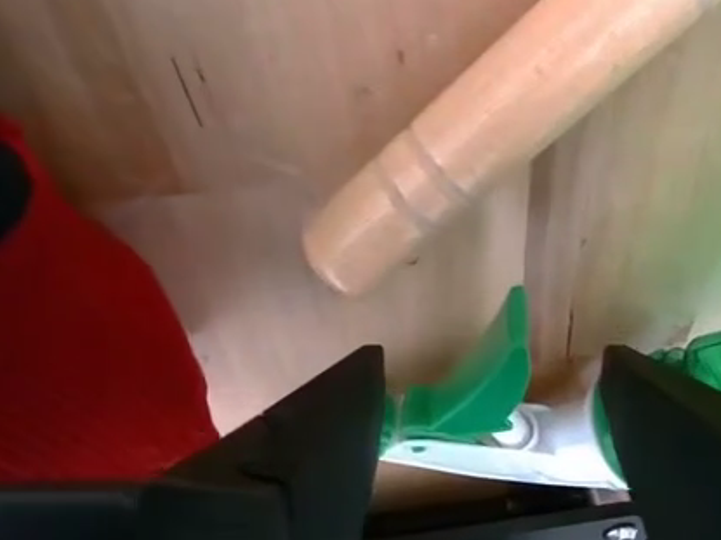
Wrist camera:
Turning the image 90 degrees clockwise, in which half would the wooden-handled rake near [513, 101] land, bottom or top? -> Bottom.
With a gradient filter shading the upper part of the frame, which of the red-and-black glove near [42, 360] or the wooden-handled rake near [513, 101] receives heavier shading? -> The wooden-handled rake.
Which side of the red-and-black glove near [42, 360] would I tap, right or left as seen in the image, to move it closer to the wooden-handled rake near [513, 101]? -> Left.
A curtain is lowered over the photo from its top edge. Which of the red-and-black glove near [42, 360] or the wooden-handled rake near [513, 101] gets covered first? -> The wooden-handled rake.
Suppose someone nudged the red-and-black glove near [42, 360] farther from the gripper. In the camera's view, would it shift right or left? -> Left.
